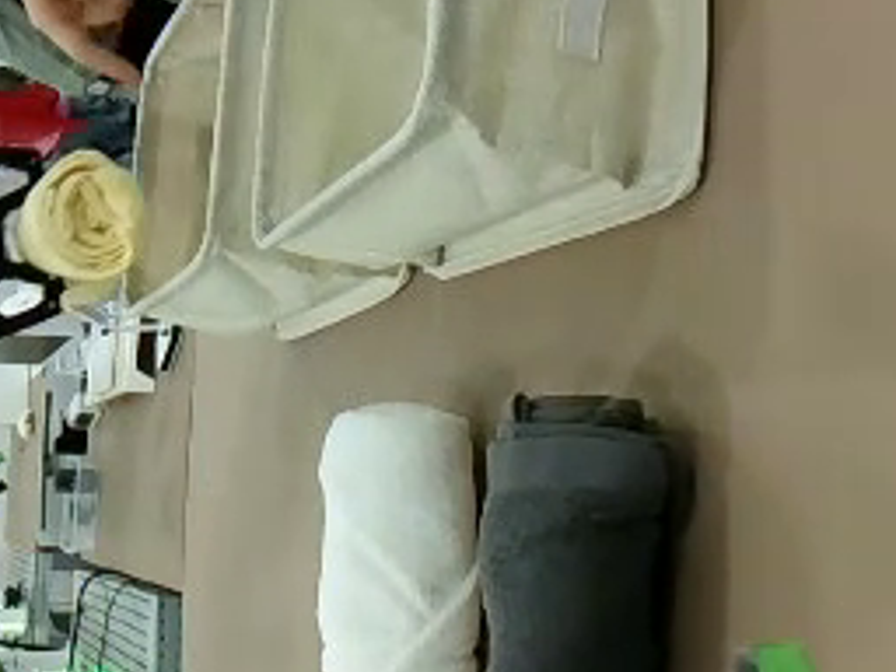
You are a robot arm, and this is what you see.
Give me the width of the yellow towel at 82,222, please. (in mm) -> About 88 millimeters
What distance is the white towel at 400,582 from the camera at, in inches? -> About 25.2 inches
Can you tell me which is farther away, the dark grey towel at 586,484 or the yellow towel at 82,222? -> The yellow towel
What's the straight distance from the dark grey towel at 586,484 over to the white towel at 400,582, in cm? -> About 18.3 centimeters
